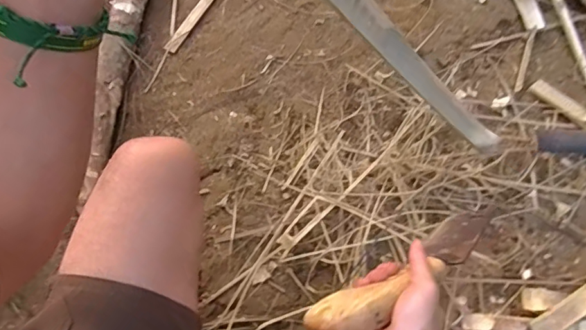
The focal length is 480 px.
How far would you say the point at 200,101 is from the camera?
0.944m

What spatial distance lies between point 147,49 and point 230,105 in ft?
0.710

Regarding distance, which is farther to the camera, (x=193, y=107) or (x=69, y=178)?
(x=193, y=107)

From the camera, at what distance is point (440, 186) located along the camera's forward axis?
0.858 metres

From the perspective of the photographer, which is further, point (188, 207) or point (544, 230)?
point (544, 230)

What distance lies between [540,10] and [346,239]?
2.225 feet

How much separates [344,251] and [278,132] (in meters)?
0.261

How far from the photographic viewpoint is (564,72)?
982 mm

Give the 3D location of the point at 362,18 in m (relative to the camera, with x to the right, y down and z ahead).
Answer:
(0.061, -0.129, 0.421)

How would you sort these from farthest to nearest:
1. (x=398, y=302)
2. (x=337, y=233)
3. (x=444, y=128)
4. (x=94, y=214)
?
(x=444, y=128) → (x=337, y=233) → (x=94, y=214) → (x=398, y=302)

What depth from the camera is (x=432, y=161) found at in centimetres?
89.0

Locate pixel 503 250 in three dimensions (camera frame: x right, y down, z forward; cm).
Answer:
(36.3, 14.7, 82.7)

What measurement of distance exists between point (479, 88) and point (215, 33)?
55.6 centimetres

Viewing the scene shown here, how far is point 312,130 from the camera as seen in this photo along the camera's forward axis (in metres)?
0.911

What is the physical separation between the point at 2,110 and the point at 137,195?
0.268 metres

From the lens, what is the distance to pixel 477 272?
2.651 ft

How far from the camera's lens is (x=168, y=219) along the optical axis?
54.5cm

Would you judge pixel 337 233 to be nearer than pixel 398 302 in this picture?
No

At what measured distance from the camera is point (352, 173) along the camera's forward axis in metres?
0.858

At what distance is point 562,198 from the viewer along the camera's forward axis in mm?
864

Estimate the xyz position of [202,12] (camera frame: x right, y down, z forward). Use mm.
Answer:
(-197, -331, 1039)

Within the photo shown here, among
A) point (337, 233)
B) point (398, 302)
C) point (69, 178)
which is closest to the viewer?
point (69, 178)

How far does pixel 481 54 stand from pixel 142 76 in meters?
0.697
